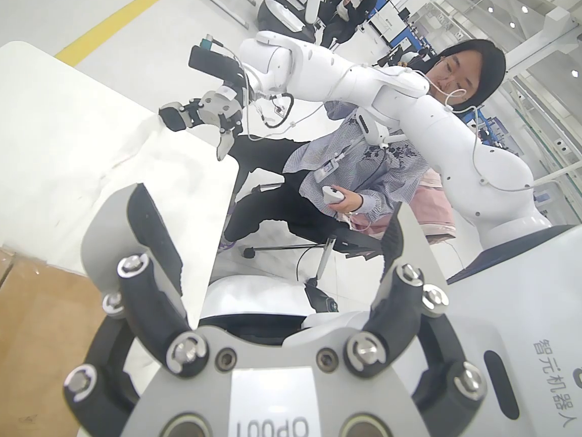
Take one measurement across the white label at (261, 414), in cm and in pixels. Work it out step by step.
Physical size ≈ 1.9 cm
Edge pixels: (229, 414), (318, 414)
Size in the image = 318 - 229 = 89 px
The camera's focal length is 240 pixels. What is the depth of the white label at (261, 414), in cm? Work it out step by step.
Distance = focal length × physical size / size in the image = 240 × 1.9 / 89 = 5.1 cm
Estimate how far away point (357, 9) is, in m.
2.897
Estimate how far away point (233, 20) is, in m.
2.472
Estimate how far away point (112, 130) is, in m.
0.540
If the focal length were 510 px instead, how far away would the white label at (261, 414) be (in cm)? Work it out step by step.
Distance = focal length × physical size / size in the image = 510 × 1.9 / 89 = 10.9 cm
